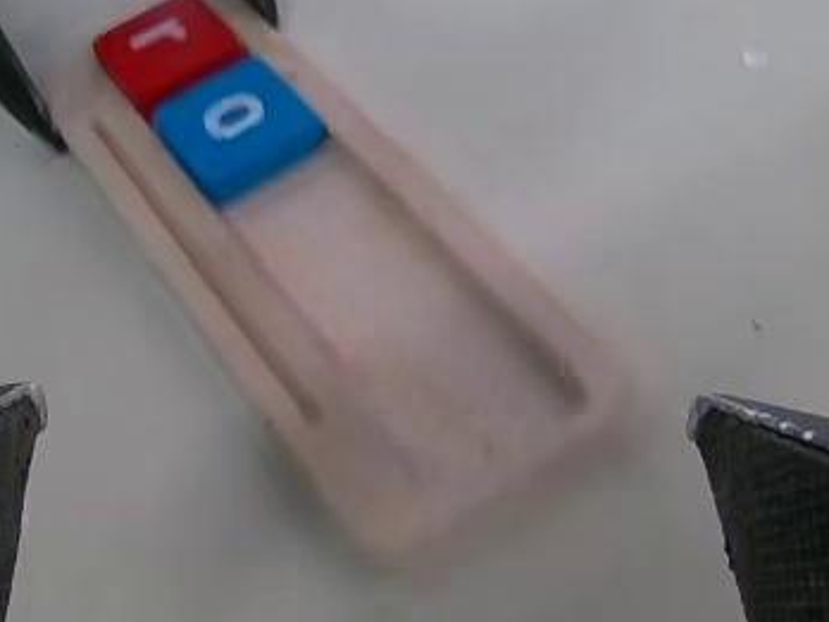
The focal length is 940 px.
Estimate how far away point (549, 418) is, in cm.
16.5
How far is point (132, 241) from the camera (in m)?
0.207
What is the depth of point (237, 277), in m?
0.198
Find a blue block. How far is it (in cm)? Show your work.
Position in the image: (241, 125)
Edges: (182, 163), (293, 93)
Span in the image = √((293 - 182)² + (163 - 93)²) = 131 px
Real span ≈ 3.1 cm
Depth = focal length · real span / span in the image = 940 · 3.1 / 131 = 22.2 cm
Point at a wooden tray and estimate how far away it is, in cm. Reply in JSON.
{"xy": [427, 382], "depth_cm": 17.5}
